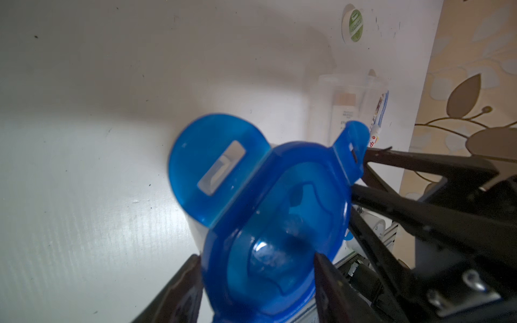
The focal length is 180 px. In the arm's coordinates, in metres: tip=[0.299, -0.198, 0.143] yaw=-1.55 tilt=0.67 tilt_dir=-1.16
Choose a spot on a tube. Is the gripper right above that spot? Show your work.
Tube: pixel (378, 111)
Going straight down, the gripper lands at: (189, 189)
Error right in the image ≈ 0.401 m
Error up in the image ≈ 0.078 m
Image right, in the arm's axes = (cos(yaw), sin(yaw)) = (cos(-1.55), sin(-1.55)) = (0.021, -1.000)
Image up, in the arm's axes = (-sin(yaw), cos(yaw)) = (1.000, 0.021)
Move = error right × image right + error up × image up = 0.401 × (0.021, -1.000) + 0.078 × (1.000, 0.021) = (0.086, -0.399) m
Goal = tip + move = (0.299, -0.198) + (0.086, -0.399) = (0.385, -0.597) m
Distance to move = √(0.086² + (-0.399)²) = 0.408 m
Lined up (within 0.02 m)? 0.408 ≥ 0.02, so no
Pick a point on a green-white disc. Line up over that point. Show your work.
Green-white disc: pixel (356, 25)
Going straight down, the gripper lands at: (189, 189)
Error right in the image ≈ 0.277 m
Error up in the image ≈ 0.202 m
Image right, in the arm's axes = (cos(yaw), sin(yaw)) = (cos(-1.55), sin(-1.55)) = (0.021, -1.000)
Image up, in the arm's axes = (-sin(yaw), cos(yaw)) = (1.000, 0.021)
Move = error right × image right + error up × image up = 0.277 × (0.021, -1.000) + 0.202 × (1.000, 0.021) = (0.208, -0.273) m
Goal = tip + move = (0.299, -0.198) + (0.208, -0.273) = (0.507, -0.471) m
Distance to move = √(0.208² + (-0.273)²) = 0.343 m
Lined up before the move (within 0.02 m)? 0.343 ≥ 0.02, so no
